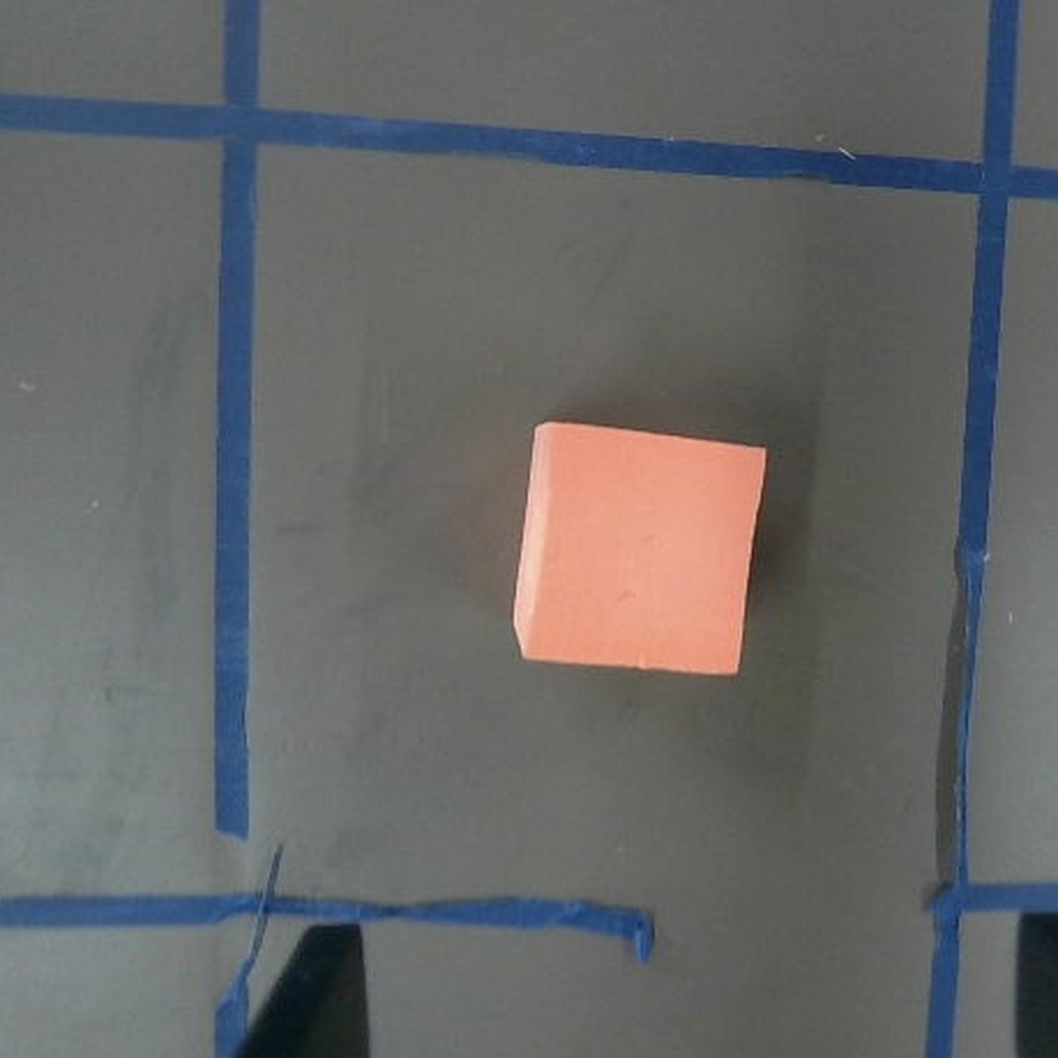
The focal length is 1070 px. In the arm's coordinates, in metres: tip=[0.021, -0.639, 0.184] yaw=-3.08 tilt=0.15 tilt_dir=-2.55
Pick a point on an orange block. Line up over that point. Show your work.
Orange block: pixel (637, 535)
Going straight down, the gripper lands at: (573, 720)
Gap right in the picture: about 0.013 m
Gap up in the picture: about 0.059 m
Picture right, in the arm's axes = (cos(yaw), sin(yaw)) = (cos(-3.08), sin(-3.08)) = (-0.998, -0.062)
Picture up, in the arm's axes = (-sin(yaw), cos(yaw)) = (0.062, -0.998)
Move = gap right * picture right + gap up * picture up = 0.013 * (-0.998, -0.062) + 0.059 * (0.062, -0.998) = (-0.009, -0.060) m
Goal = tip + move = (0.021, -0.639) + (-0.009, -0.060) = (0.012, -0.699) m
Distance to move = sqrt((-0.009)^2 + (-0.060)^2) = 0.061 m
Lined up before moving (within 0.02 m)? 0.061 >= 0.02, so no
